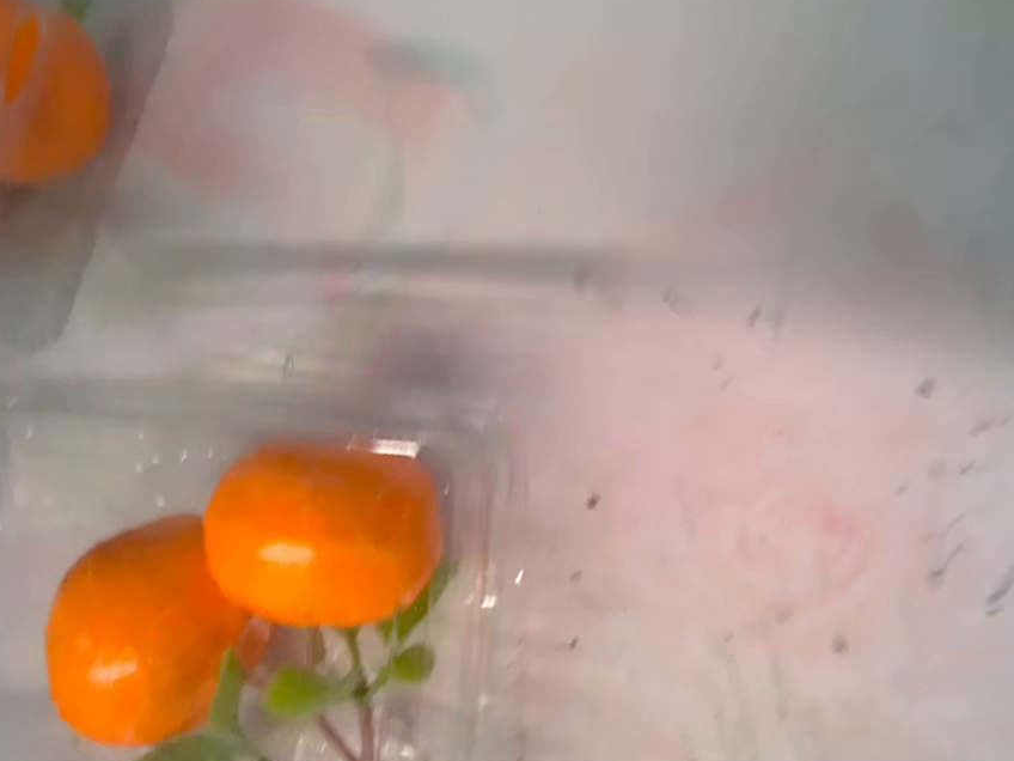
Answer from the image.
sensor-to-orange seen at (323, 521) distance ... 21 centimeters
the orange seen at (323, 521) length estimate ... 6 centimeters
